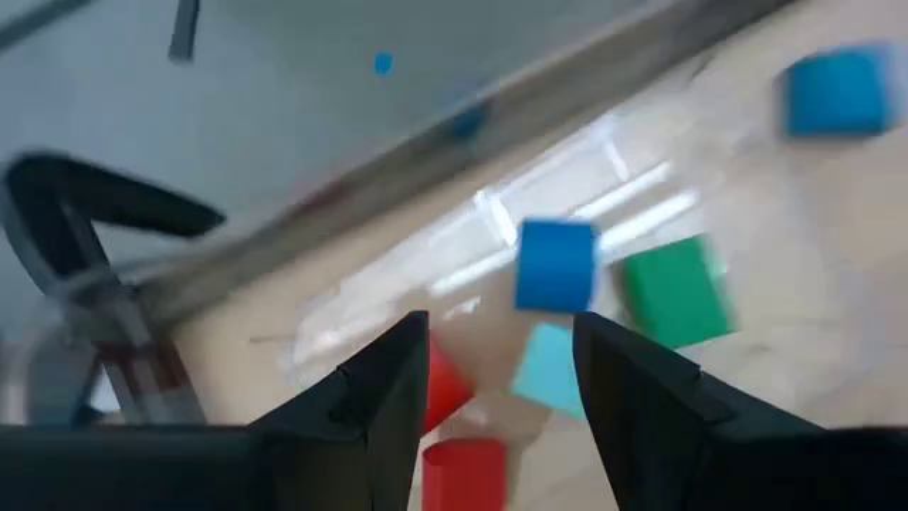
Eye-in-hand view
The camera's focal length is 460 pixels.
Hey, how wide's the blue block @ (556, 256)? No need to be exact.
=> About 0.03 metres
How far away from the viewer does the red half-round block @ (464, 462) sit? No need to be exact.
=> About 0.18 metres
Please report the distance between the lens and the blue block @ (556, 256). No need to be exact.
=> About 0.18 metres
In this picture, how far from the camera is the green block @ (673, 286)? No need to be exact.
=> About 0.17 metres
